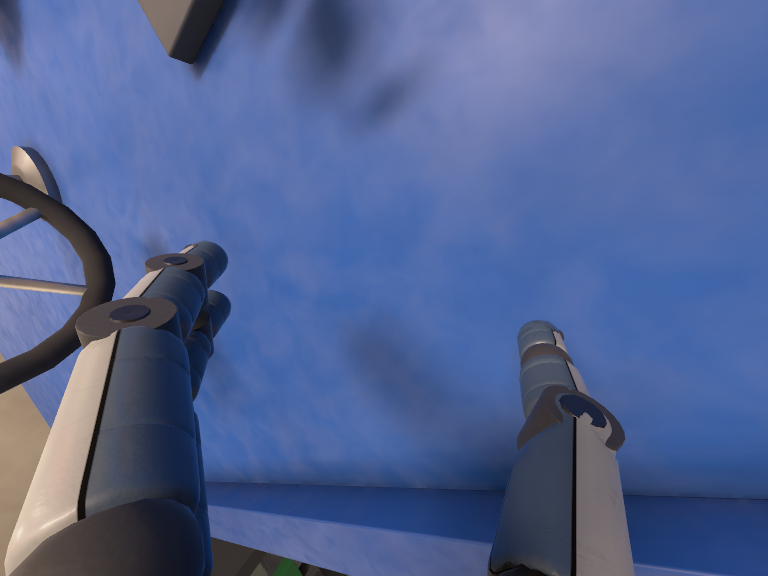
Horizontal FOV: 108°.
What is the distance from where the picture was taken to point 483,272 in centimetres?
17.0

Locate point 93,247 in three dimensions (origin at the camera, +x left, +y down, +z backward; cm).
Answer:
(27.0, -3.8, -25.8)

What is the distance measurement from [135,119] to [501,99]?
1.111 ft

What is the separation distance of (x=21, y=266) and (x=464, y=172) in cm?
94.1

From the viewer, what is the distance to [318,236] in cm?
21.7

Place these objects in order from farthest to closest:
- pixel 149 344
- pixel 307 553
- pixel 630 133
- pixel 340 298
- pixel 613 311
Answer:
pixel 307 553 > pixel 340 298 > pixel 613 311 > pixel 630 133 > pixel 149 344

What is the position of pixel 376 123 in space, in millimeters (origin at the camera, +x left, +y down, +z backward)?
(5, -101, -170)

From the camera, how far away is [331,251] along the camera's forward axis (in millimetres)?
216

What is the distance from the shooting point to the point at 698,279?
5.02 inches

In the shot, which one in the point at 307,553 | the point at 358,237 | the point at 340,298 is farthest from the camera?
the point at 307,553

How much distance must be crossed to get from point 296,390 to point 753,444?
0.318 m

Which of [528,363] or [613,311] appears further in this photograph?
[613,311]

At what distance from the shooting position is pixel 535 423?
0.079 metres

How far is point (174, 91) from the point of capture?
237mm

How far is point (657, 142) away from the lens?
12.0 cm

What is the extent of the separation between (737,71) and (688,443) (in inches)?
6.86

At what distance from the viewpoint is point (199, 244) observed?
10.9cm

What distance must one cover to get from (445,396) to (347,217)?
0.500 ft

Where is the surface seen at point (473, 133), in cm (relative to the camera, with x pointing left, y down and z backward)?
(-4.8, -8.3, -14.9)

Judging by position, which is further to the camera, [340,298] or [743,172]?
[340,298]

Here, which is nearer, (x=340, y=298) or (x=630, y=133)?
(x=630, y=133)

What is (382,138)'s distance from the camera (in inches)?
6.75

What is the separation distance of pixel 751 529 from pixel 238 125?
1.281ft
